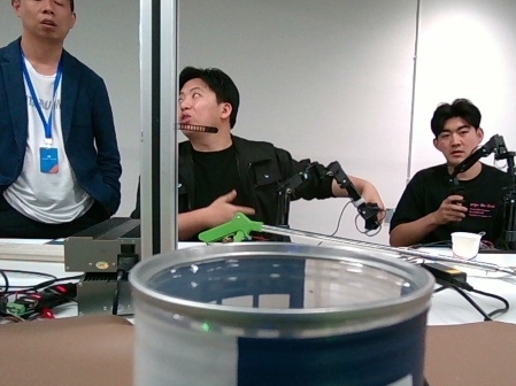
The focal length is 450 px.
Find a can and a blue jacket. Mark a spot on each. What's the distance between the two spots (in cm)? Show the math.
Can: at (280, 355), depth: about 9.7 cm
Blue jacket: at (89, 131), depth: about 162.0 cm
Gap across the image: about 90.6 cm
Depth gap = 162.0 - 9.7 = 152.3 cm
Straight-line distance = sqrt(gap across the image^2 + depth gap^2) = sqrt(90.6^2 + 152.3^2) = 177.2 cm
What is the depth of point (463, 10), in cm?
361.9
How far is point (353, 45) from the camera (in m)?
3.58
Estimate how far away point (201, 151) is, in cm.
150.7
